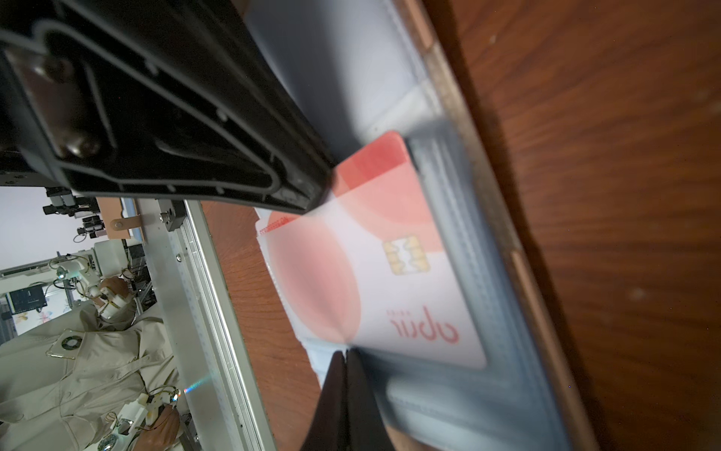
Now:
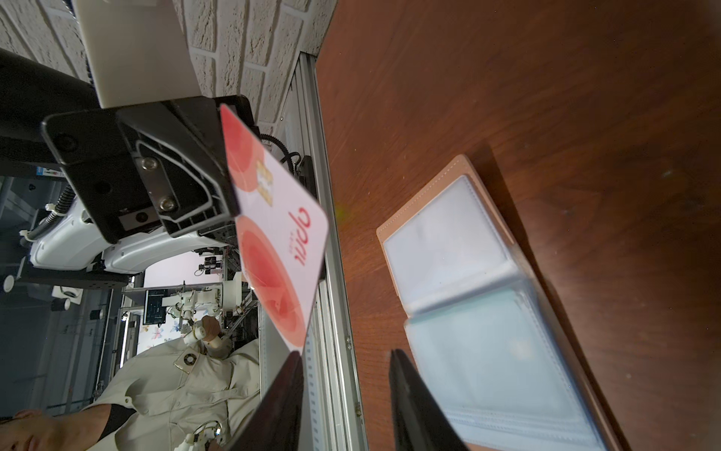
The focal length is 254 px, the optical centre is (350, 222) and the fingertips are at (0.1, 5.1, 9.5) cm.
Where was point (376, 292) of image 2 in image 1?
[235, 220]
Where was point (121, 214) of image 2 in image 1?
out of view
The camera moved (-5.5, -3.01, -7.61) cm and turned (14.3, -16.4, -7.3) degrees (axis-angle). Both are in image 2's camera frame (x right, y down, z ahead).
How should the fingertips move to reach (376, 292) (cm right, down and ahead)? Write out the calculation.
Same point in image 1: (235, 220)
Lens distortion: small
Without the rotation = (235, 220) rotated by (-14.3, 16.4, 7.3) degrees = (310, 273)
Parallax in x = 310 - 376 = -66 px
Pixels from centre = 310 - 350 = -40 px
Depth = (focal length * move right - pixels from centre * move ahead) / parallax = (254 * (-5.5) - (-40) * (-7.61)) / (-66) = (-1397 - 304.4) / (-66) = -1701.4 / (-66) = 25.8 cm
Right of the camera ≈ 2.6 cm
Down from the camera ≈ 6.6 cm
From the fingertips = (right, down, depth) - fingertips = (2.6, 6.6, 25.8) - (0.1, 5.1, 9.5) = (2.5, 1.5, 16.3) cm
Would the fingertips close on that exact spot? no
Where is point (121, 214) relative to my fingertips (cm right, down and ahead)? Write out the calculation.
Same point in image 1: out of view, so can't triangulate
Depth by eye ≈ 15.6 cm
Right of the camera = (x - centre x) * depth / focal length = (121 - 350) * 15.6 / 254 = -14.1 cm
Down from the camera = (y - centre y) * depth / focal length = (214 - 222) * 15.6 / 254 = -0.5 cm
From the fingertips = (right, down, depth) - fingertips = (-14.1, -0.5, 15.6) - (0.1, 5.1, 9.5) = (-14.2, -5.6, 6.1) cm
Would the fingertips close on that exact spot? no
